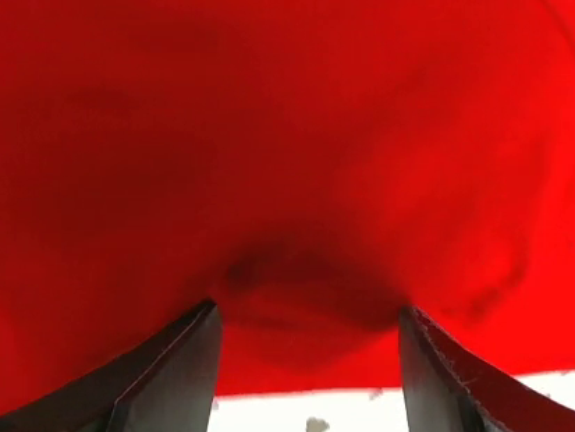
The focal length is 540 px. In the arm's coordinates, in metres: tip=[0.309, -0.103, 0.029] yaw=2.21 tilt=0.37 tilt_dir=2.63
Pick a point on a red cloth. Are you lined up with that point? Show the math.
Red cloth: at (318, 108)
Spot straight below the gripper: (293, 280)
Gap right in the image: about 0.009 m
Gap up in the image: about 0.053 m
Image right, in the arm's axes = (cos(yaw), sin(yaw)) = (cos(2.21), sin(2.21)) = (-0.597, 0.803)
Image up, in the arm's axes = (-sin(yaw), cos(yaw)) = (-0.803, -0.597)
Move = gap right * image right + gap up * image up = 0.009 * (-0.597, 0.803) + 0.053 * (-0.803, -0.597) = (-0.048, -0.024) m
New position = tip + move = (0.309, -0.103) + (-0.048, -0.024) = (0.261, -0.127) m
Length of the move = sqrt((-0.048)^2 + (-0.024)^2) = 0.054 m
Lined up (within 0.02 m)? 0.054 >= 0.02, so no
